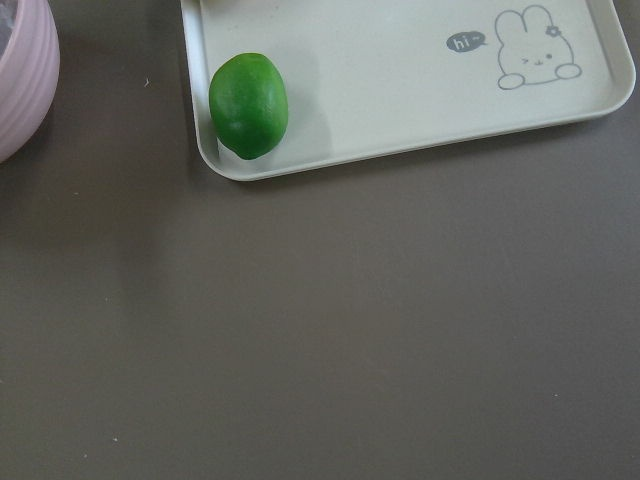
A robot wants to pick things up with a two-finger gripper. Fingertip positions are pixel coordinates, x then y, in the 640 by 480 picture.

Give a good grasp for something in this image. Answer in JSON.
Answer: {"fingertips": [[202, 123], [304, 106]]}

